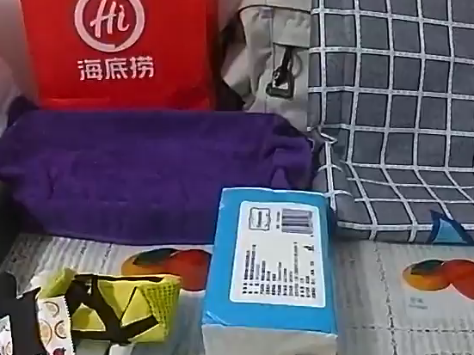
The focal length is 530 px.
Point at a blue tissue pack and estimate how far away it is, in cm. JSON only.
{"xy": [268, 294], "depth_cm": 35.2}
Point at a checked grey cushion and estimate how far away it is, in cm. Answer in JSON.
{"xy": [416, 73], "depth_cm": 53.6}
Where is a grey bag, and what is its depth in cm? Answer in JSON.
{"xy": [268, 34], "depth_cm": 59.0}
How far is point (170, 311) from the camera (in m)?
0.370
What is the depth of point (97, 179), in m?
0.573
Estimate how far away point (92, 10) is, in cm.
56.8
